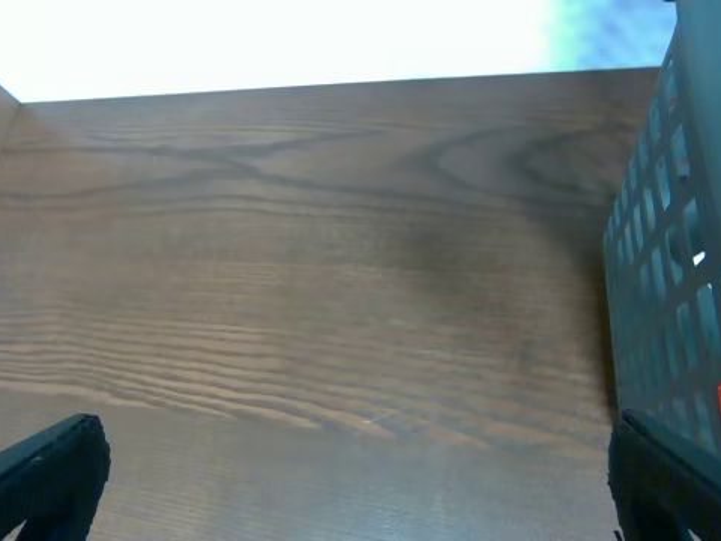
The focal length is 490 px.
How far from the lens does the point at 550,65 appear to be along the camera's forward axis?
481mm

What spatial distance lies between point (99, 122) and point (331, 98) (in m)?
0.287

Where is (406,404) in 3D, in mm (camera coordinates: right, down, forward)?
(36, 108, 394)

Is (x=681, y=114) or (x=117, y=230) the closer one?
(x=681, y=114)

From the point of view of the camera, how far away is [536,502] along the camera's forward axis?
35.4 centimetres

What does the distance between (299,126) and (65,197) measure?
0.924ft

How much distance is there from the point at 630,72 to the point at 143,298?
516 millimetres

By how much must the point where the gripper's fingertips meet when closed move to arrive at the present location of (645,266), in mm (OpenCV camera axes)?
(157, -36, 171)

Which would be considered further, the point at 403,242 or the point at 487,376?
the point at 403,242

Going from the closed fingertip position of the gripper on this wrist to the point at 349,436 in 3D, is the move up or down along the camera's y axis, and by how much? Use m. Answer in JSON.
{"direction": "down", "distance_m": 0.100}

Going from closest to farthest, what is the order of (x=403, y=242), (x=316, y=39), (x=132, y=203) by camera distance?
(x=403, y=242), (x=316, y=39), (x=132, y=203)

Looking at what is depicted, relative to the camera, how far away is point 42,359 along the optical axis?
46.6 cm

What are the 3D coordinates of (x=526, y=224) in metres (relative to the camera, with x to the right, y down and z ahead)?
(0.144, -0.040, 0.432)

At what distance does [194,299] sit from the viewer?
1.513 ft

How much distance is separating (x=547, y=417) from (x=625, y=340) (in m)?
0.092

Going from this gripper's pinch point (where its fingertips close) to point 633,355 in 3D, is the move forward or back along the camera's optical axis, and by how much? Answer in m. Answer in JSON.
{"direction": "forward", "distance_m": 0.205}

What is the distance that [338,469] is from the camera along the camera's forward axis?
384 mm

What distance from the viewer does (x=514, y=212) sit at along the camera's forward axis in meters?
0.439

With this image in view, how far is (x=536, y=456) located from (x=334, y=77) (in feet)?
1.349

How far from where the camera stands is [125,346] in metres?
0.455

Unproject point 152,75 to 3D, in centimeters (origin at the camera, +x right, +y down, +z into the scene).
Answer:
(-23.9, -22.4, 54.6)

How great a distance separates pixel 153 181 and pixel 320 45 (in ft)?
0.751

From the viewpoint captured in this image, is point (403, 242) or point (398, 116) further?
point (398, 116)

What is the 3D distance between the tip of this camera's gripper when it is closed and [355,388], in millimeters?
317

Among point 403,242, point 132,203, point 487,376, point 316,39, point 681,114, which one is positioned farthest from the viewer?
point 132,203

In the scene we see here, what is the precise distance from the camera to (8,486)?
65 mm

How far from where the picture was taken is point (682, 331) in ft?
0.695
